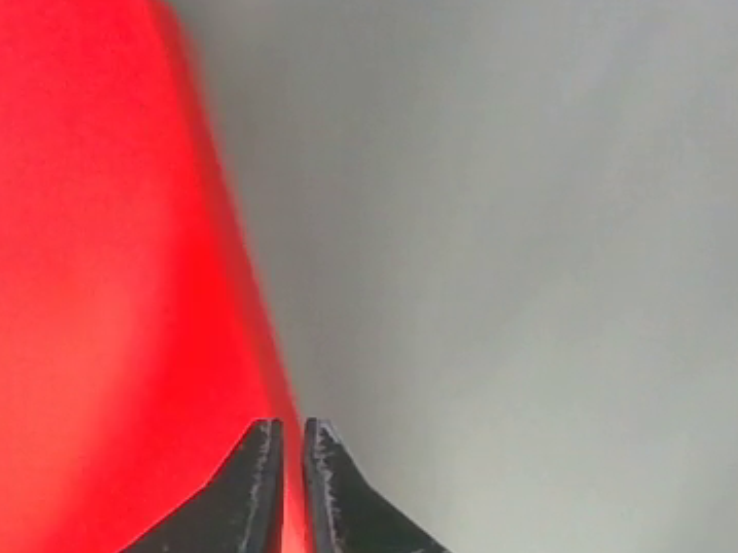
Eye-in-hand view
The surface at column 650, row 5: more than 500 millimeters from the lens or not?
Nope
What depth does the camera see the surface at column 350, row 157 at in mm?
Roughly 248 millimeters
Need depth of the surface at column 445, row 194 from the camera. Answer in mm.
Roughly 251 millimeters
